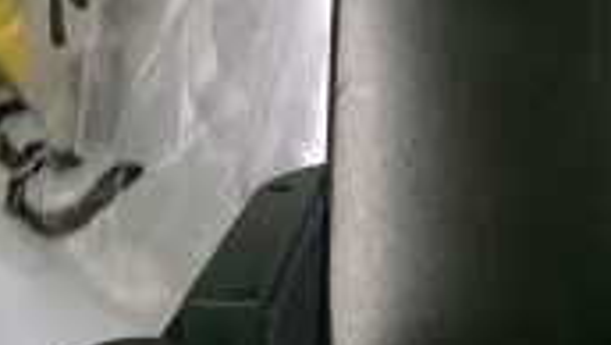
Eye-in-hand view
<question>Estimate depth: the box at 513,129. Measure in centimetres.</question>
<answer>Relative to the camera, the box at 513,129 sits at a depth of 9.0 centimetres.</answer>
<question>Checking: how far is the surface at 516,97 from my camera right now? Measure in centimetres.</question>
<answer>Relative to the camera, the surface at 516,97 sits at a depth of 9.1 centimetres.</answer>
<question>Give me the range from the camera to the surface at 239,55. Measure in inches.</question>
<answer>The distance between the lens and the surface at 239,55 is 9.5 inches.</answer>
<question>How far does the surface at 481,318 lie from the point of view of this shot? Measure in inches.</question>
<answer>The depth of the surface at 481,318 is 3.3 inches.</answer>
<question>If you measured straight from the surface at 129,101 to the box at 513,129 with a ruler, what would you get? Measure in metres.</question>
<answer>Measured point to point, the surface at 129,101 and the box at 513,129 are 0.162 metres apart.</answer>
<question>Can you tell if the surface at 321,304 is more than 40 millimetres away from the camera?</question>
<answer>yes</answer>
